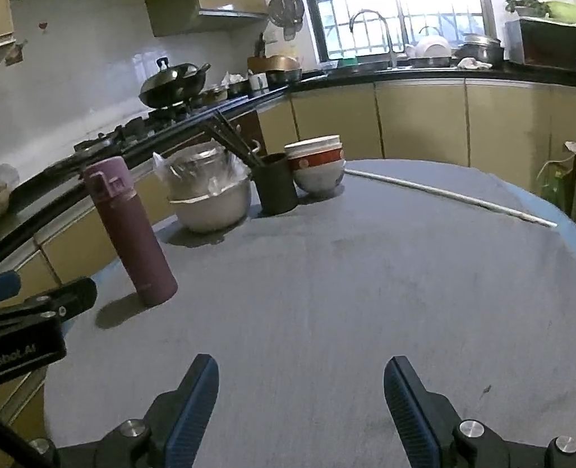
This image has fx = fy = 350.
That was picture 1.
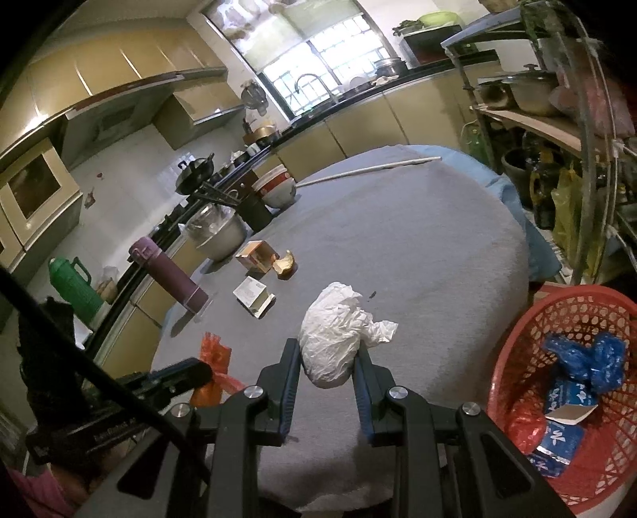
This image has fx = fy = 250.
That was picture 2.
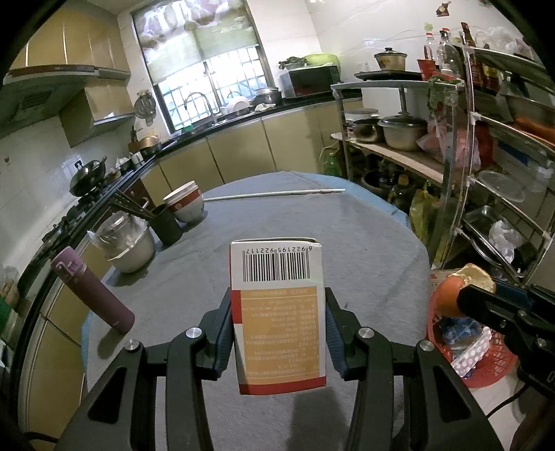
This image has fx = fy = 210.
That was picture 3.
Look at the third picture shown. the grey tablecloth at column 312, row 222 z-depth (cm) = 47.6
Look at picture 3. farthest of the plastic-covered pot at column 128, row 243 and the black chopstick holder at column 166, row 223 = black chopstick holder
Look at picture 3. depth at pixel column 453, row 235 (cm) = 53.8
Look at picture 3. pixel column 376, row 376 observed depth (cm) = 5.4
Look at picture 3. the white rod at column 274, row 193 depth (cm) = 62.3
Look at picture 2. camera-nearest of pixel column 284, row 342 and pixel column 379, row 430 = pixel column 379, row 430
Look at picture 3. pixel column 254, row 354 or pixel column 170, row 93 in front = pixel column 254, row 354
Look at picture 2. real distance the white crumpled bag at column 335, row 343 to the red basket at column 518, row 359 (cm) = 22.6
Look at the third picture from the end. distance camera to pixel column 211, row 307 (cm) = 45.5
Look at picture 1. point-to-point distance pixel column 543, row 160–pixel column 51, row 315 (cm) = 180.5
